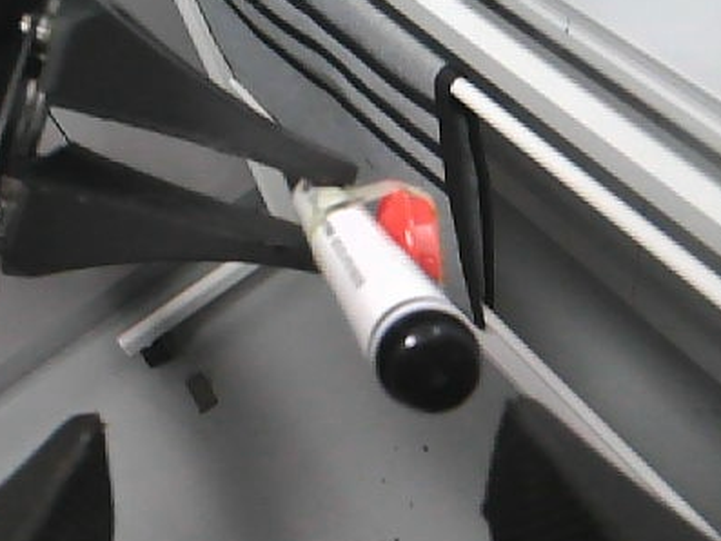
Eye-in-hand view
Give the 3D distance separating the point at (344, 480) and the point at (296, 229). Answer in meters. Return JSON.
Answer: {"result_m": 0.982}
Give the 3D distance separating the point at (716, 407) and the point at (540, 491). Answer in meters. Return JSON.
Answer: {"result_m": 1.041}
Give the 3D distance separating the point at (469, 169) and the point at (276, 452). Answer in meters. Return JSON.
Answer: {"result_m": 0.723}
